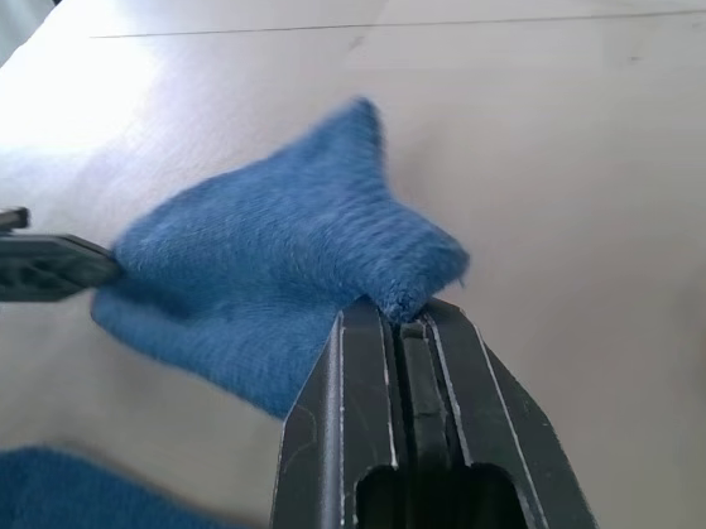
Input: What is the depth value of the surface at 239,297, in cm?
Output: 14.7 cm.
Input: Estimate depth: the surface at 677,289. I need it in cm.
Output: 15.0 cm.
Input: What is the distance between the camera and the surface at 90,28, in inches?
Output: 20.0 in.
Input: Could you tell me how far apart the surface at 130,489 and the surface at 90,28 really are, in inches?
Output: 19.9 in.
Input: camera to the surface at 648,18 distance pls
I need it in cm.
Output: 20.8 cm.
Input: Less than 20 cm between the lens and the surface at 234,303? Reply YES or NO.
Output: YES.
